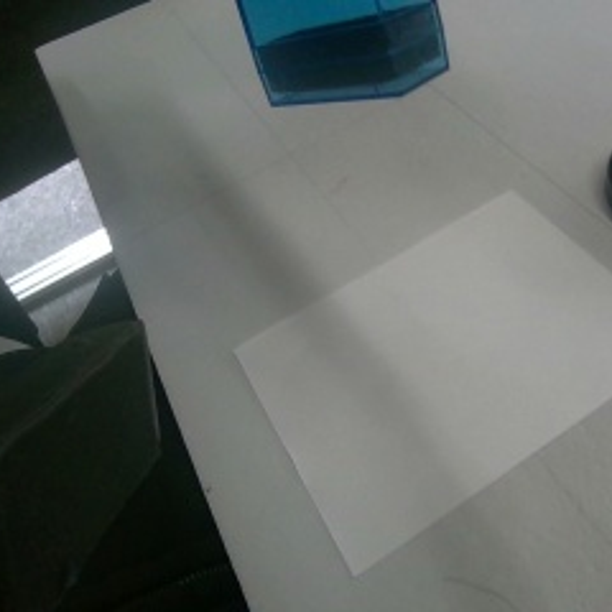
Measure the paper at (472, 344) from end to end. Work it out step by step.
Real span ≈ 14.7 cm
Edge pixels: (294, 463), (596, 262)
Span in the image = √((596 − 294)² + (463 − 262)²) = 363 px
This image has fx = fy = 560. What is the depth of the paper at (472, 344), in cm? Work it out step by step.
Depth = focal length × real span / span in the image = 560 × 14.7 / 363 = 22.7 cm
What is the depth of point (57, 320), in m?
1.106
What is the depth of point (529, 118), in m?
0.290
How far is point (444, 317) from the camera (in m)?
0.230
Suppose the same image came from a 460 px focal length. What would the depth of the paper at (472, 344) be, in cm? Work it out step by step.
Depth = focal length × real span / span in the image = 460 × 14.7 / 363 = 18.6 cm
